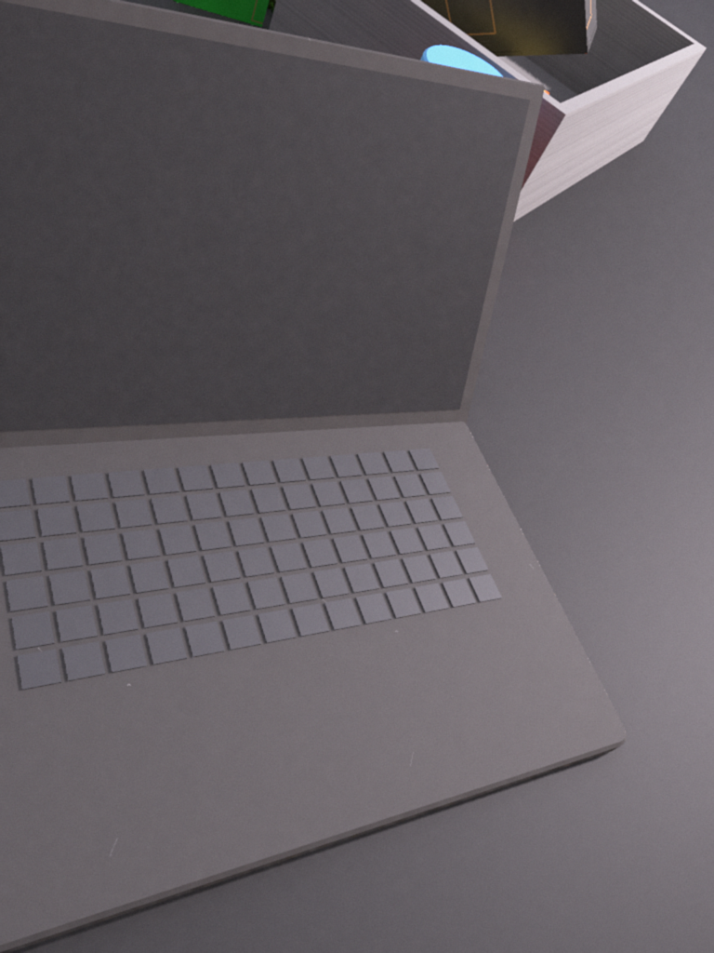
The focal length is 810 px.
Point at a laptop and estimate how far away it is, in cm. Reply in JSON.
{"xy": [252, 458], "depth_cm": 47.5}
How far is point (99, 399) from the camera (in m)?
0.432
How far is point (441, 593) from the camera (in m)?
0.464
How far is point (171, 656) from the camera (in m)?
0.384
